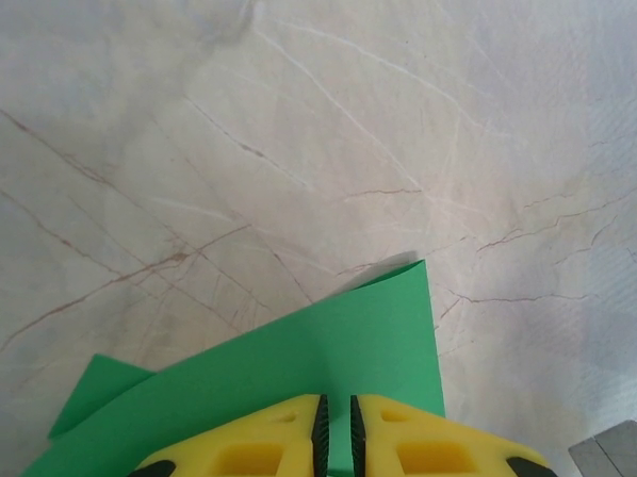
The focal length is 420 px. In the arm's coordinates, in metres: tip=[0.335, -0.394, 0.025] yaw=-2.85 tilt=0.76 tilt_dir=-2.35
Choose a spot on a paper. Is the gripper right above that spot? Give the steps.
Paper: pixel (320, 351)
Spot straight below the gripper: (327, 409)
Offset right in the image ≈ -0.002 m
Offset up in the image ≈ 0.014 m
Image right, in the arm's axes = (cos(yaw), sin(yaw)) = (cos(-2.85), sin(-2.85)) = (-0.958, -0.287)
Image up, in the arm's axes = (-sin(yaw), cos(yaw)) = (0.287, -0.958)
Move = offset right × image right + offset up × image up = -0.002 × (-0.958, -0.287) + 0.014 × (0.287, -0.958) = (0.006, -0.013) m
New position = tip + move = (0.335, -0.394) + (0.006, -0.013) = (0.341, -0.407) m
Distance to move = √(0.006² + (-0.013)²) = 0.014 m
Lined up (within 0.02 m)? 0.014 < 0.02, so yes
